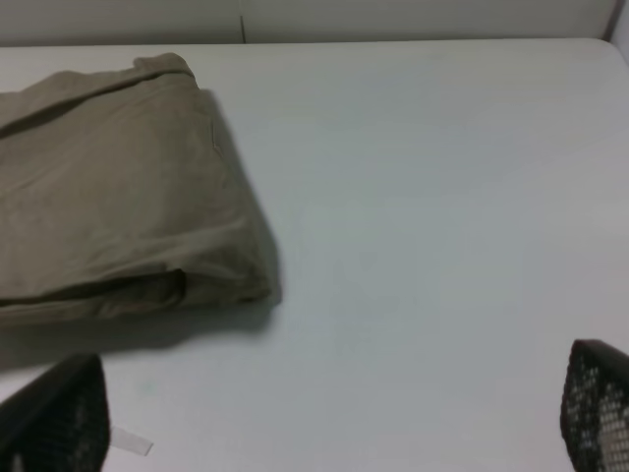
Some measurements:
> Range to the surface at 121,264?
1) 0.18 meters
2) 0.39 meters
2) 0.39 meters
> quick q: the surface at 34,364 farther from cam than the surface at 398,72?
1) Yes
2) No
2) No
> Looking at this photo, what's the depth of the surface at 367,264?
1) 0.22 meters
2) 0.47 meters
2) 0.47 meters
